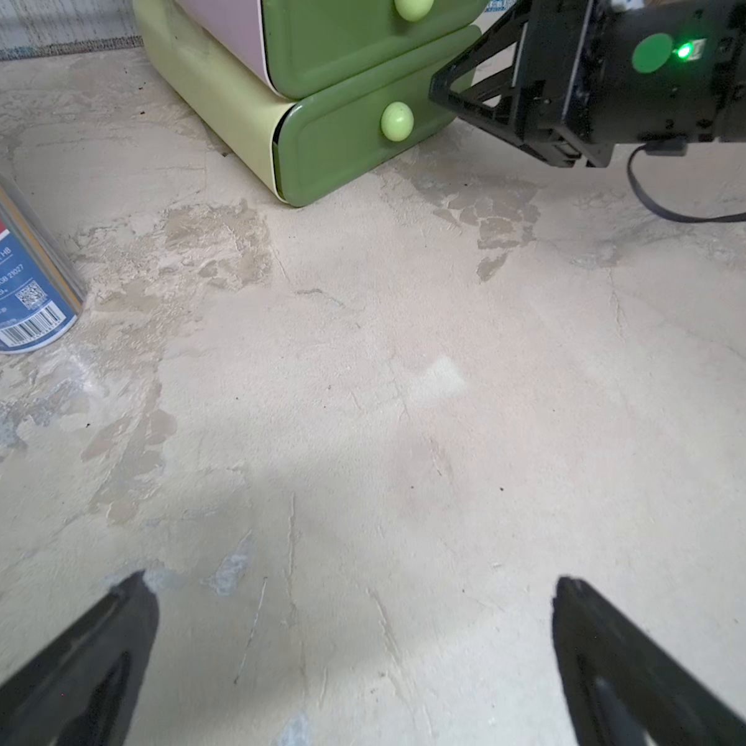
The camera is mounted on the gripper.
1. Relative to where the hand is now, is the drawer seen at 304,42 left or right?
left
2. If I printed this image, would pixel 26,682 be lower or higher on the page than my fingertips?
lower
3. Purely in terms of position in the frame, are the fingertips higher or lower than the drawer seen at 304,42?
lower
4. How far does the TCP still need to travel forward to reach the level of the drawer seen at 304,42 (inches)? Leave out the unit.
8.0
